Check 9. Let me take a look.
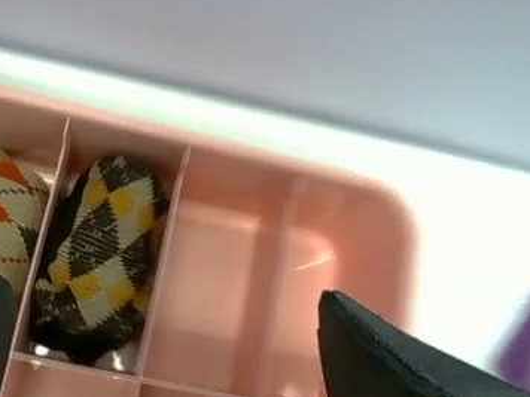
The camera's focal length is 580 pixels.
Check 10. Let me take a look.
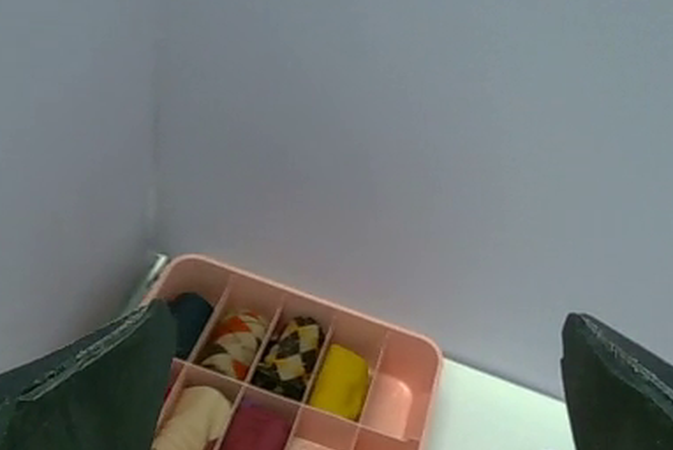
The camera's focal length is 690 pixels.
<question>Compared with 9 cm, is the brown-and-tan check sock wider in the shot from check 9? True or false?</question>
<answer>False</answer>
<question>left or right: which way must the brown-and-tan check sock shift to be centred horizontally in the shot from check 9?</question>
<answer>Right</answer>
